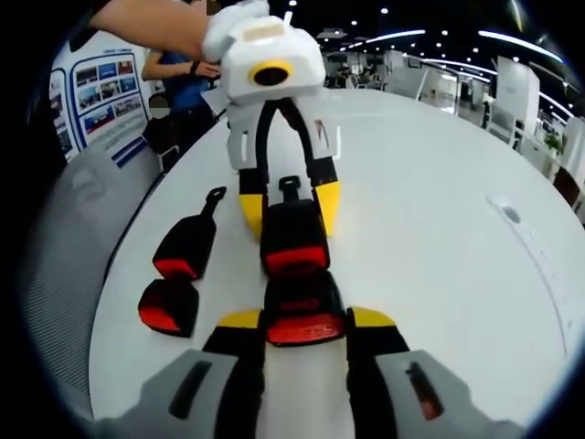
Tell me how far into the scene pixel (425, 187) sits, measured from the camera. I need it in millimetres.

The camera is 218 millimetres from pixel (425, 187).

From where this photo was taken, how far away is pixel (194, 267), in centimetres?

Roughly 14.4 centimetres.

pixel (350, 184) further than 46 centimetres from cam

no

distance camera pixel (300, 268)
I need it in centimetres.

Maybe 13.6 centimetres.

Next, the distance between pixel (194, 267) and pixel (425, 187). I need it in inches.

Looks like 11.2 inches.

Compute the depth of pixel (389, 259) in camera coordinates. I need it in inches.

Roughly 6.0 inches.

